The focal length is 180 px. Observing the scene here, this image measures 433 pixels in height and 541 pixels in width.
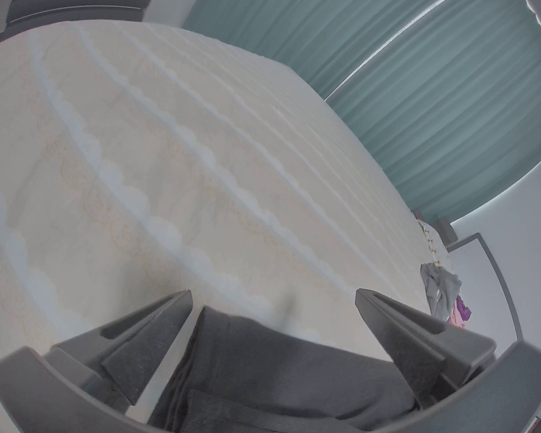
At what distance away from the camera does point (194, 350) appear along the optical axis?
0.276 ft

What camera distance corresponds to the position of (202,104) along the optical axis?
190 millimetres

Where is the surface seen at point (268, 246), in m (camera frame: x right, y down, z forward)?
(-0.001, 0.026, 0.158)

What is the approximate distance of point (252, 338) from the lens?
0.11 meters

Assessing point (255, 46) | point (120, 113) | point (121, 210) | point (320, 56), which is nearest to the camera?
point (121, 210)

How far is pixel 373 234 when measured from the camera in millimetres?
333

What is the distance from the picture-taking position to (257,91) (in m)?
0.32

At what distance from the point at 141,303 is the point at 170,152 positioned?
0.377 ft

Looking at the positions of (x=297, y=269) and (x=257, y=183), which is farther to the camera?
(x=257, y=183)

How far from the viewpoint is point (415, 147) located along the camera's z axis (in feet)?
3.68

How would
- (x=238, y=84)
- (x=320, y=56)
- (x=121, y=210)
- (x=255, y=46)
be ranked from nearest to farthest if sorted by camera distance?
(x=121, y=210) → (x=238, y=84) → (x=320, y=56) → (x=255, y=46)

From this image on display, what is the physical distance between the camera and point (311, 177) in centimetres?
26.9

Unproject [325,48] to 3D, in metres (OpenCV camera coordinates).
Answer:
(0.395, -1.219, 0.950)

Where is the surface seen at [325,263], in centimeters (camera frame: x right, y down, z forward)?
(6.2, 5.3, 19.5)

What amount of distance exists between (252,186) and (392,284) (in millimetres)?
322

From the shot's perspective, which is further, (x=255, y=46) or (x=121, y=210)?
(x=255, y=46)

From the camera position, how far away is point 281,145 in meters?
0.26

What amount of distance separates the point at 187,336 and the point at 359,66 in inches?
62.29

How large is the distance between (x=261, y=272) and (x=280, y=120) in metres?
0.28

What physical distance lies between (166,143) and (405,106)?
5.144 feet

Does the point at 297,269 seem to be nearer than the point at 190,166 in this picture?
No

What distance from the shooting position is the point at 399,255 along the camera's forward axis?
0.40m

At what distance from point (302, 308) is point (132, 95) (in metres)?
0.26
